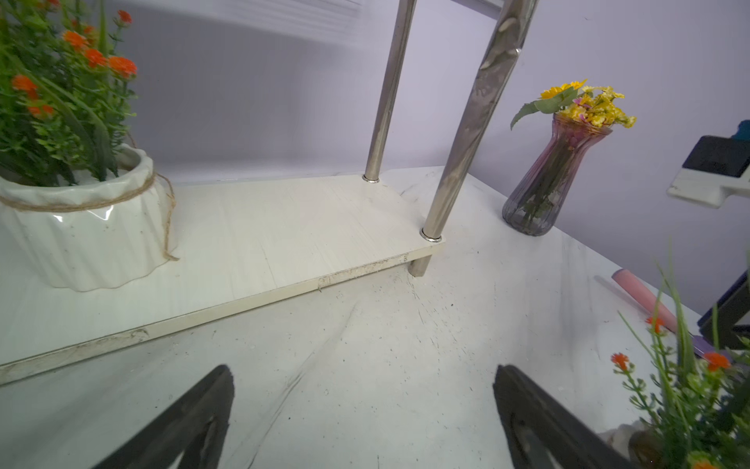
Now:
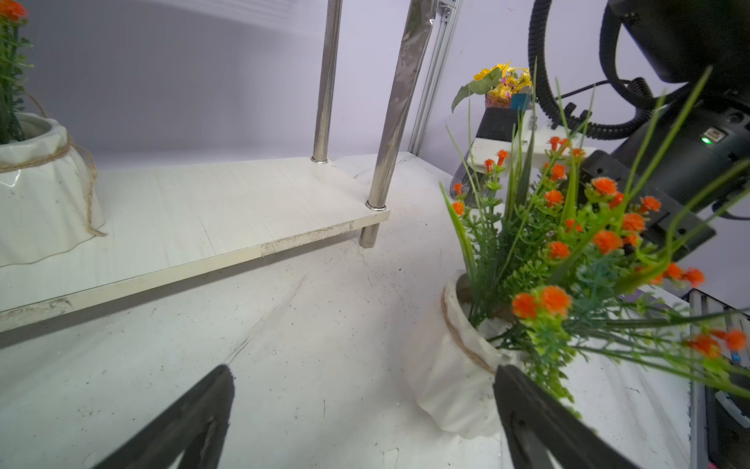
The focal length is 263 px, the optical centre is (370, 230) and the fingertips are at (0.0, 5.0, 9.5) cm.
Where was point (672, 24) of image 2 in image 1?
out of view
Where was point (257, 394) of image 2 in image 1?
[310, 441]
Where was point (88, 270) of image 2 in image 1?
[163, 298]
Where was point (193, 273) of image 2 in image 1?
[255, 305]
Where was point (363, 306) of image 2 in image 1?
[414, 346]
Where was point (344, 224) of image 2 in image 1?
[399, 256]
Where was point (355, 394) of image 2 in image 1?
[410, 453]
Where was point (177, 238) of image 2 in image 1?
[241, 267]
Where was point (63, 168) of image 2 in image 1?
[148, 199]
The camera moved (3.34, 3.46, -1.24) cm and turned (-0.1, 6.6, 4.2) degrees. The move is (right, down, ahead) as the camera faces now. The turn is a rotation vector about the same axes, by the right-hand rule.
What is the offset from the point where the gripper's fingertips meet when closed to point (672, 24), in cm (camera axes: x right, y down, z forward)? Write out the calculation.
In image 1: out of view, so can't triangulate
Depth by eye ≈ 14.2 cm
Right of the camera ≈ 16.4 cm
Down from the camera ≈ -10.5 cm
Offset = (right, down, depth) − fingertips = (16.4, -10.5, 14.2) − (0.0, 5.0, 9.5) = (16.4, -15.5, 4.7) cm
Between the fingers? no
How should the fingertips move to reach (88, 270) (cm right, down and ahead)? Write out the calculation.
In image 1: (163, 298)
Lens distortion: small
Corrected for the turn = (163, 298) rotated by (0.1, -6.6, -4.2) degrees = (115, 322)
Disparity in y = 322 − 270 = 52 px
Pixels from centre = 322 − 230 = 92 px
Depth = (focal length × move down − pixels from centre × move ahead) ÷ disparity = (263 × 3.46 − 92 × (-1.24)) ÷ 52 = (909.98 − (-114.08)) ÷ 52 = 1024.06 ÷ 52 = 19.7 cm
Right of the camera ≈ -21.2 cm
Down from the camera ≈ 2.8 cm
Offset = (right, down, depth) − fingertips = (-21.2, 2.8, 19.7) − (0.0, 5.0, 9.5) = (-21.2, -2.2, 10.2) cm
Between the fingers? no
